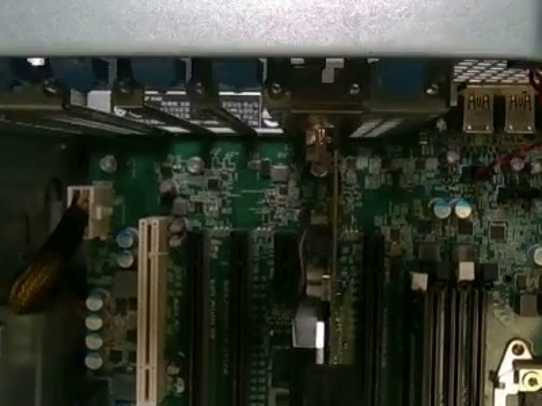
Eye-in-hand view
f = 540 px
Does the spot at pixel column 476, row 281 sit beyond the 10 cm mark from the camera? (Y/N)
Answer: Y
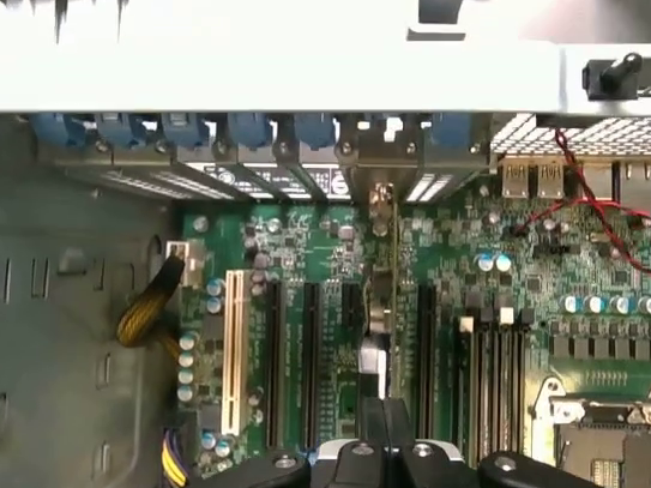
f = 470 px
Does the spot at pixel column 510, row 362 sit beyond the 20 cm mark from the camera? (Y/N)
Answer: Y
